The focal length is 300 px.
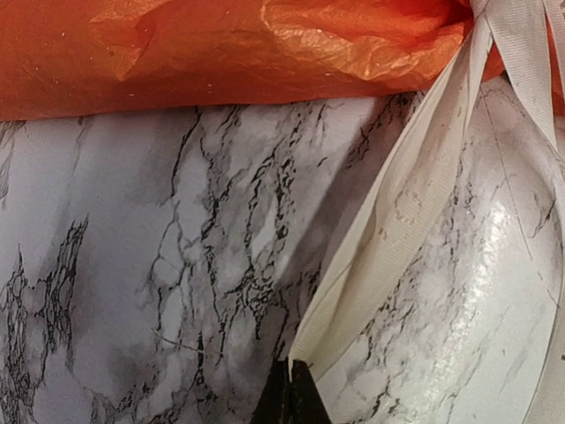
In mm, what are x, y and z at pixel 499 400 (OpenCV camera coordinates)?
(86, 74, 84)

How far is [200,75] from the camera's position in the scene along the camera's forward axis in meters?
0.090

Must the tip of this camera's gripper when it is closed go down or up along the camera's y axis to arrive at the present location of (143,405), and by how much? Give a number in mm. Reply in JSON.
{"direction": "down", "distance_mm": 25}

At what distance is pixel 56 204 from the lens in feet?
0.386

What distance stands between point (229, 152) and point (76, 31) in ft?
0.266

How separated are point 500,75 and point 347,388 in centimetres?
15.3

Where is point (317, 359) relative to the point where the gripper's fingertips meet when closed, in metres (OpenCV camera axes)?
(0.009, -0.004, 0.002)

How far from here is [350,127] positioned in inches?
4.31

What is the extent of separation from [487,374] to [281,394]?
83 mm

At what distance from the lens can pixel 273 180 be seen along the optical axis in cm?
10.9

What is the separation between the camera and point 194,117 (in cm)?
11.7

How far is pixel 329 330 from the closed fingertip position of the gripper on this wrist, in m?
0.020

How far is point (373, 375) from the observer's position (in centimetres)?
9.3

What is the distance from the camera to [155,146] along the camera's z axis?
116 millimetres

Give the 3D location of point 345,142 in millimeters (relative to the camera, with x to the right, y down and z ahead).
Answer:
(22, -28, 109)

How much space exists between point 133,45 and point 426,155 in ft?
0.364

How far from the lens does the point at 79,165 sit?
120mm

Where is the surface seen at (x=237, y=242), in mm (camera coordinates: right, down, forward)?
(-18, 9, 106)

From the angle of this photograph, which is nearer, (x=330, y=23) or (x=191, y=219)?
(x=330, y=23)

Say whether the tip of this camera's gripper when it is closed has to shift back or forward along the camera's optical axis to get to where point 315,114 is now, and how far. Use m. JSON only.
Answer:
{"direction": "forward", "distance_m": 0.019}

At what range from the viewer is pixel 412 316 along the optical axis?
0.095 metres

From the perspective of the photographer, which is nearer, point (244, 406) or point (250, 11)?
point (250, 11)

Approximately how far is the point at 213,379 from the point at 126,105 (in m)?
0.114

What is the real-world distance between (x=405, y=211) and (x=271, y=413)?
0.075 metres
